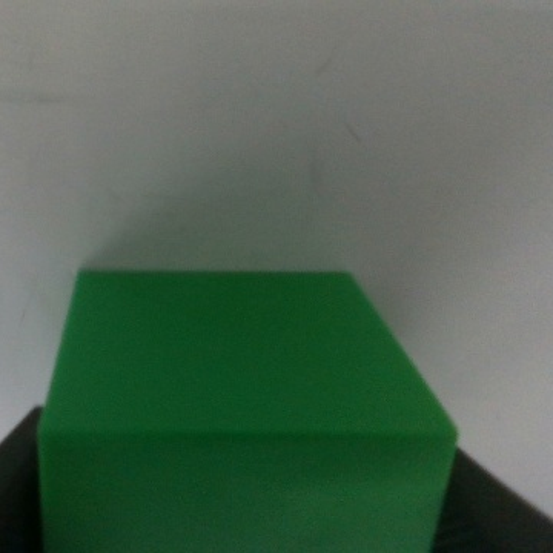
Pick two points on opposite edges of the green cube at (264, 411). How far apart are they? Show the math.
True size ≈ 5.3 cm
Edges: (43, 411), (444, 411)
Size in the image = 444 − 43 = 401 px
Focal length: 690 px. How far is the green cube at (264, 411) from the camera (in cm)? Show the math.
Distance from the camera = focal length × true size / size in the image = 690 × 5.3 / 401 = 9.1 cm
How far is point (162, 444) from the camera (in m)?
0.085
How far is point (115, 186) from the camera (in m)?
0.117
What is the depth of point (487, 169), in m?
0.118
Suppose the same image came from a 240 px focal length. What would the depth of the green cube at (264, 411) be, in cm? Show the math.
Distance from the camera = focal length × true size / size in the image = 240 × 5.3 / 401 = 3.2 cm
